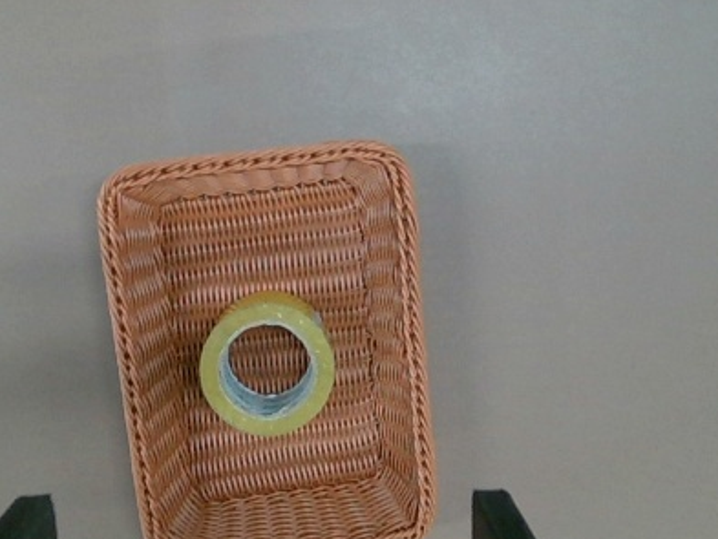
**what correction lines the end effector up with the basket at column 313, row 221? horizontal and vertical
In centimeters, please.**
right 1.7, then up 3.0

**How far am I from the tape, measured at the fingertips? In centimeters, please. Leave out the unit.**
42.0

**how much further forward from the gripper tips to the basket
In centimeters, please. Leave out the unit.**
44.7

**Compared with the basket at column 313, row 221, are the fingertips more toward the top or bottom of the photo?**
bottom

